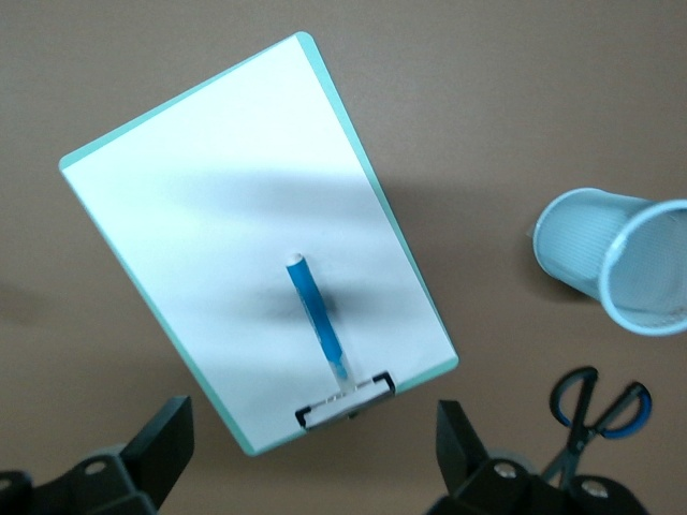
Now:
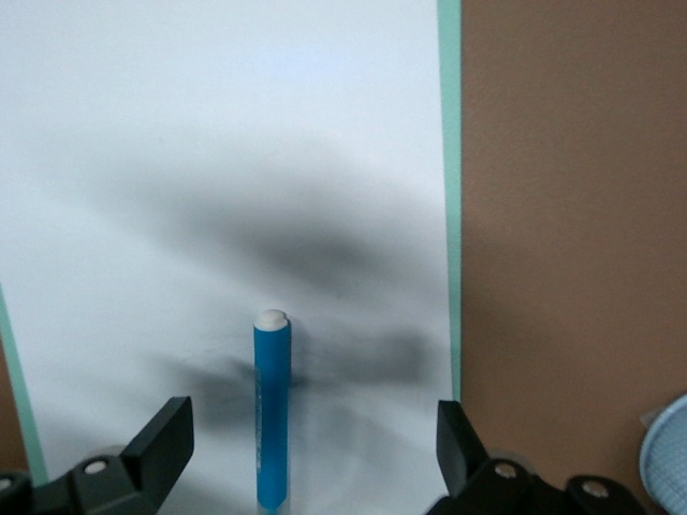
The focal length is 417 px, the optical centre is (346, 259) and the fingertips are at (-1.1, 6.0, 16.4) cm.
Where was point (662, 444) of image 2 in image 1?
[543, 243]
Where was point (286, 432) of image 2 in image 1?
[327, 318]
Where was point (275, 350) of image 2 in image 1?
[301, 274]
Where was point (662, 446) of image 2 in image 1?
[543, 245]
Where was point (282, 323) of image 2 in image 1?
[299, 259]
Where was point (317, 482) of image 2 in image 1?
[358, 343]
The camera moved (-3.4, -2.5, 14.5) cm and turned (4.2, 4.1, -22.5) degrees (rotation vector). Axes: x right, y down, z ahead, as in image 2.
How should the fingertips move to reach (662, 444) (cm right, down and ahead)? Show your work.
In image 1: (543, 243)
Lens distortion: small
Corrected for the turn = (543, 243) rotated by (-4.2, -4.1, 22.5) degrees = (495, 342)
Disparity in x = 495 - 662 = -167 px
Pixels from centre = 495 - 346 = 149 px
Depth = (focal length * move right - pixels from centre * move ahead) / disparity = (417 * (-3.4) - 149 * 14.5) / (-167) = (-1417.8 - 2160.5) / (-167) = -3578.3 / (-167) = 21.4 cm
Right of the camera: about 16.5 cm
Down from the camera: about 9.6 cm
Offset = (right, down, depth) - fingertips = (16.5, 9.6, 21.4) - (-1.1, 6.0, 16.4) = (17.6, 3.6, 5.0) cm
Between the fingers? no
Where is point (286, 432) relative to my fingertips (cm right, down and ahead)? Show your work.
In image 1: (327, 318)
Lens distortion: small
Corrected for the turn = (327, 318) rotated by (-4.2, -4.1, 22.5) degrees = (270, 331)
Disparity in y = 331 - 432 = -101 px
Pixels from centre = 331 - 259 = 72 px
Depth = (focal length * move down - pixels from centre * move ahead) / disparity = (417 * (-2.5) - 72 * 14.5) / (-101) = (-1042.5 - 1044) / (-101) = -2086.5 / (-101) = 20.7 cm
Right of the camera = (x - centre x) * depth / focal length = (286 - 346) * 20.7 / 417 = -3.0 cm
Down from the camera = (y - centre y) * depth / focal length = (432 - 259) * 20.7 / 417 = 8.6 cm
Offset = (right, down, depth) - fingertips = (-3.0, 8.6, 20.7) - (-1.1, 6.0, 16.4) = (-1.9, 2.6, 4.3) cm
Between the fingers? no
